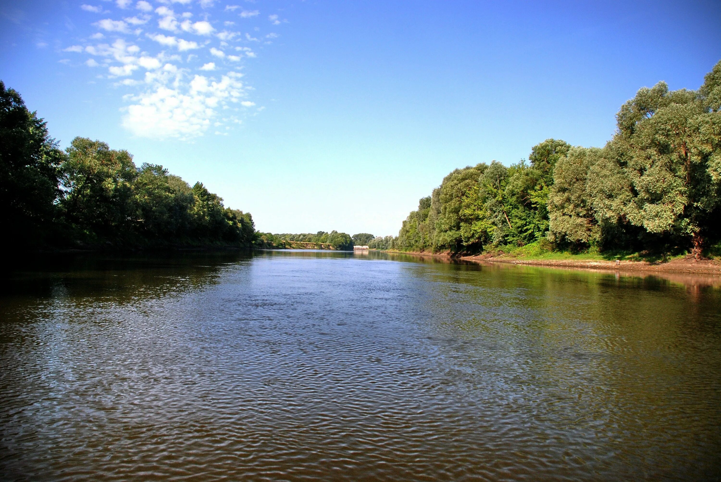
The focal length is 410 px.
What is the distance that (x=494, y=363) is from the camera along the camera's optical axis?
29.1 feet

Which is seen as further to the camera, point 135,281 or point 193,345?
point 135,281

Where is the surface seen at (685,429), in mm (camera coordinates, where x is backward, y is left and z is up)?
(-5902, -4676, -2713)

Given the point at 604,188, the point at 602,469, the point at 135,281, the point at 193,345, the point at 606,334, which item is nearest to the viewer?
the point at 602,469

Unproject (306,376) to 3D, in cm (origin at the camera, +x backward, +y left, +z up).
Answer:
(-768, 102, -255)

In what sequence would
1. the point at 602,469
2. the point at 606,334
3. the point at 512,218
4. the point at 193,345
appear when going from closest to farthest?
the point at 602,469 < the point at 193,345 < the point at 606,334 < the point at 512,218

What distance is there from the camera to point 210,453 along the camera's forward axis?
490 cm

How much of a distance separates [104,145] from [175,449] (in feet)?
254

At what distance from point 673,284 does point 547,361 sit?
75.7 feet

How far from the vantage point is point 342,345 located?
10.0 metres

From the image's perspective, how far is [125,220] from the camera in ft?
226

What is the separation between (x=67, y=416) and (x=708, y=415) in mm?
9595

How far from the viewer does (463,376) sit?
7957 mm

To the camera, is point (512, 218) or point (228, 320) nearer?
point (228, 320)

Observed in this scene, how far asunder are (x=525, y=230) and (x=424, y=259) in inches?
733

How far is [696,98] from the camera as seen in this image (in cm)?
3859

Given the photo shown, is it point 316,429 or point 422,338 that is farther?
point 422,338

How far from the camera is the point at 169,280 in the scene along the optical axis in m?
23.7

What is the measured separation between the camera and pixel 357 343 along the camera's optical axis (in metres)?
10.3

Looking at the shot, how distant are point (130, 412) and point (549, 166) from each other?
6761 cm

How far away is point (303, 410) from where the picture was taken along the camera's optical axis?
6160mm

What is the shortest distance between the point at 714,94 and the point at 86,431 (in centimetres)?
4739

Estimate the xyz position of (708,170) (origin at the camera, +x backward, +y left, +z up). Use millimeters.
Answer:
(-30656, -26013, 5289)
